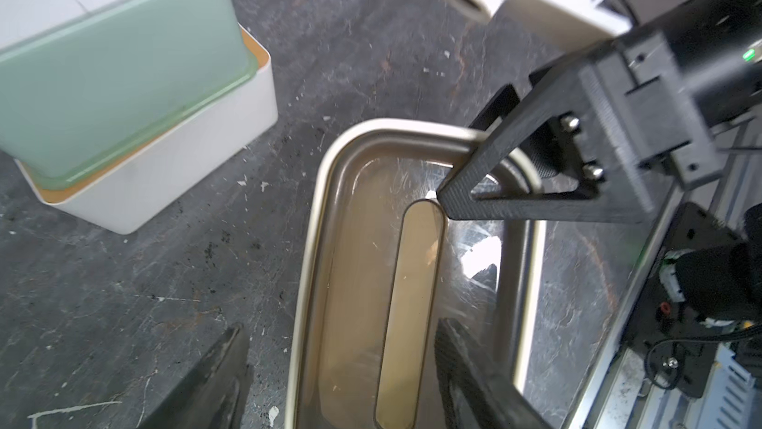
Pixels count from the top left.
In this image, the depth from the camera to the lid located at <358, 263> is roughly 175 mm.
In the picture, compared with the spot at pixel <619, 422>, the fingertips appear higher.
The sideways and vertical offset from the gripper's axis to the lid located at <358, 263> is 8 mm to the right and 36 mm down.
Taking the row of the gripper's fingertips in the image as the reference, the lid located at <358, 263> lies above it.
